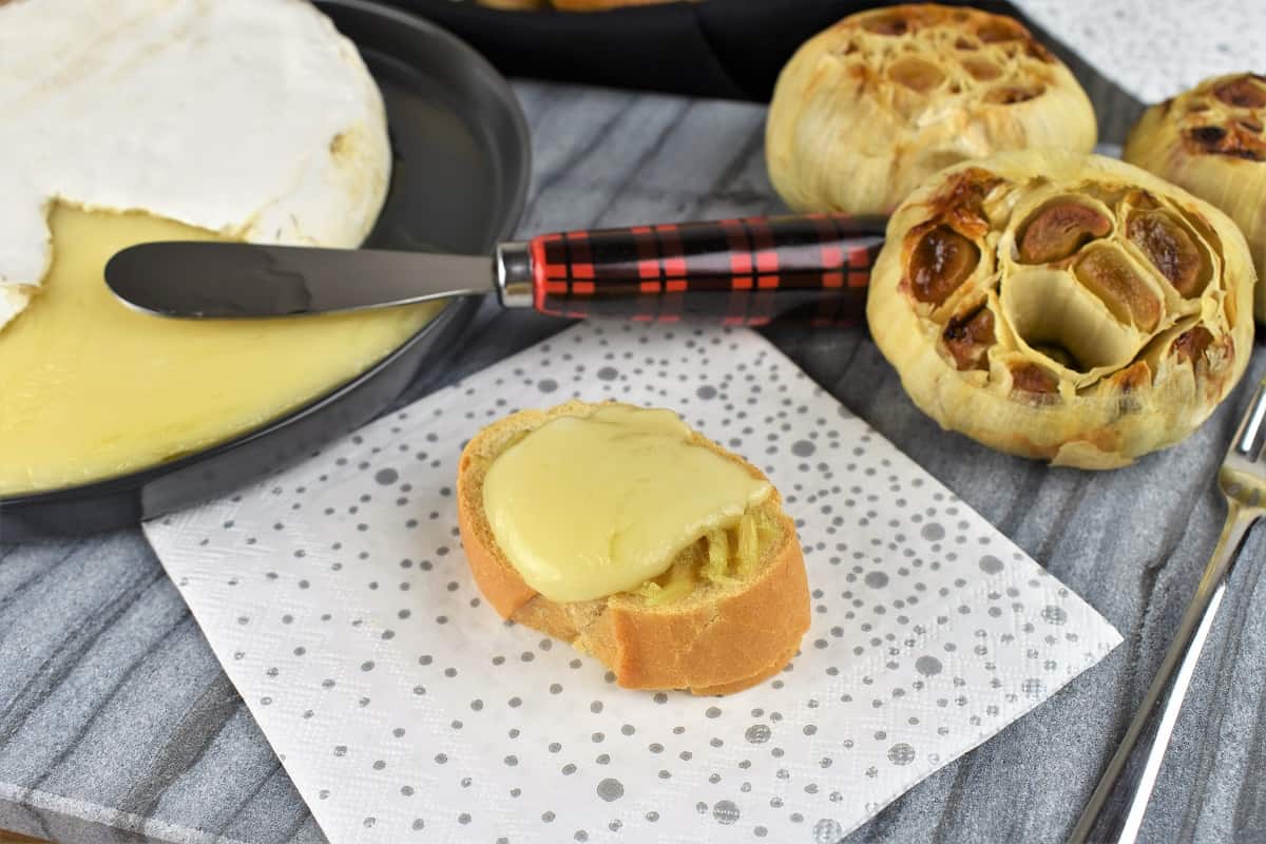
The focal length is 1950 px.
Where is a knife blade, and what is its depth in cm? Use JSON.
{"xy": [284, 279], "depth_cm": 37.9}
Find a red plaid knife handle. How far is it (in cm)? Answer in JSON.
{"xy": [711, 271], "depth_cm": 39.3}
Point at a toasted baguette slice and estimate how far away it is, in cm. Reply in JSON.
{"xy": [634, 624], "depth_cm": 32.6}
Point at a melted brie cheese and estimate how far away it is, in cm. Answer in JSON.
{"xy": [610, 499], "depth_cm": 33.2}
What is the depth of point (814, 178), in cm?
41.3
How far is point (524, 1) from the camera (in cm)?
48.6
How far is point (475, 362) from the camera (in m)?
0.407
